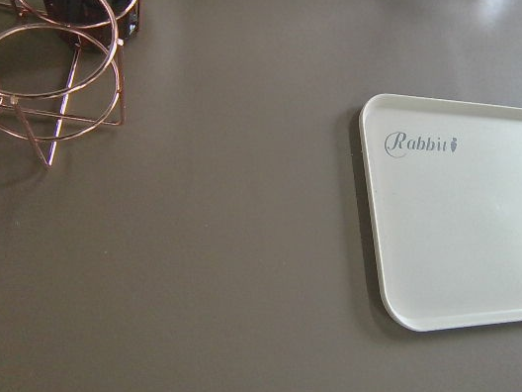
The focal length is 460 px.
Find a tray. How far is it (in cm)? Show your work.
Location: (495, 225)
Edges: (482, 104), (505, 321)
Size in pixels = √((505 − 482)² + (321 − 104)²) = 218 px
Physical size ≈ 22.1 cm
Depth = focal length × physical size / size in pixels = 460 × 22.1 / 218 = 46.6 cm
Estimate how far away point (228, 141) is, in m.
0.391
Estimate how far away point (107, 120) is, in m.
0.362
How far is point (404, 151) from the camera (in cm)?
45.0
